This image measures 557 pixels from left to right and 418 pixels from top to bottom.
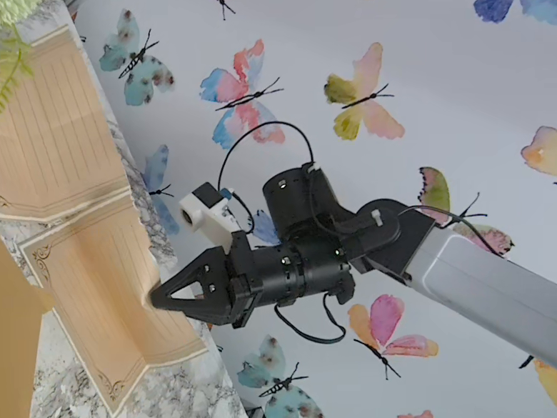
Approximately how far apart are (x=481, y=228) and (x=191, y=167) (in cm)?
41.7

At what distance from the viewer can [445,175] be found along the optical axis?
2.442 ft

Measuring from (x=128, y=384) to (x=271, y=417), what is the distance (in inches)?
15.35

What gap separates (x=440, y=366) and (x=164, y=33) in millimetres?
633

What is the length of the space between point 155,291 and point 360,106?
1.378ft

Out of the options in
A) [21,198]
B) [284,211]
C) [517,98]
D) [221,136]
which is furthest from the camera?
[221,136]

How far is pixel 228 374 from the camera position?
2.471ft

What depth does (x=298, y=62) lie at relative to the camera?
76.3 centimetres

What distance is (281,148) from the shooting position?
30.65 inches

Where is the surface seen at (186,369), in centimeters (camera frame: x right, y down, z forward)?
(-12.4, 20.3, 63.2)

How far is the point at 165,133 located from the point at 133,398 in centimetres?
44.7

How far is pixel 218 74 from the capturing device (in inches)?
30.91

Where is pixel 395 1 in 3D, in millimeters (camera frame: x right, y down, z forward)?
(140, -256, 737)

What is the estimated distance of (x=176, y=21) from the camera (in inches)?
31.00

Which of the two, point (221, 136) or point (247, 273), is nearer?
point (247, 273)

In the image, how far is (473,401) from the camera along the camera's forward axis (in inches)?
30.13

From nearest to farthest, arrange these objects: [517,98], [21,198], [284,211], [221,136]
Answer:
[21,198], [284,211], [517,98], [221,136]

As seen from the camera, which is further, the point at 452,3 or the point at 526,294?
the point at 452,3

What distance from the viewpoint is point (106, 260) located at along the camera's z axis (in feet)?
1.56

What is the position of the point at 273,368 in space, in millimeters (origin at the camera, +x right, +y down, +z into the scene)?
(-14, 248, 811)

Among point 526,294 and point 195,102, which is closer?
point 526,294

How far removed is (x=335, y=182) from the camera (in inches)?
30.30

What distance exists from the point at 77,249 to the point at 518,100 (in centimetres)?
57.6
